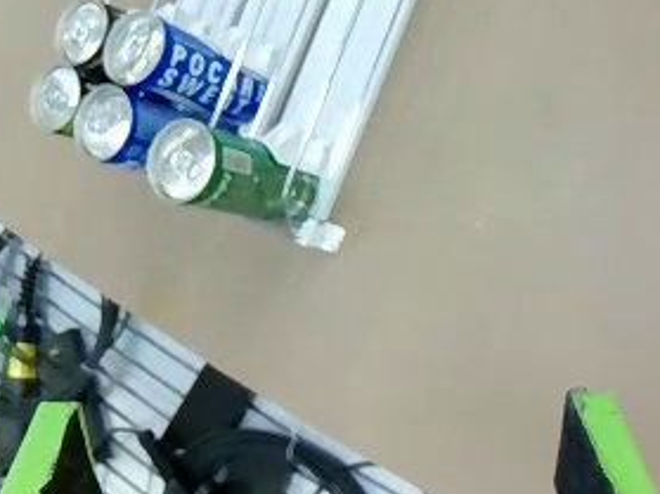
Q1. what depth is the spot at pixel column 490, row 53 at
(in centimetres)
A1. Estimated at 57.9 cm.

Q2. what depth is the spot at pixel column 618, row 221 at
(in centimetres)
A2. Estimated at 53.0 cm.

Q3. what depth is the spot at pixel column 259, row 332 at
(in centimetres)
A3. Estimated at 65.1 cm.

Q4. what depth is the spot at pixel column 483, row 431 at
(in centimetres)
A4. Estimated at 56.1 cm.

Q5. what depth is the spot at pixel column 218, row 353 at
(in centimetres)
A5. Estimated at 66.6 cm.

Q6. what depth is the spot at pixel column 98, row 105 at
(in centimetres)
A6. Estimated at 55.4 cm.

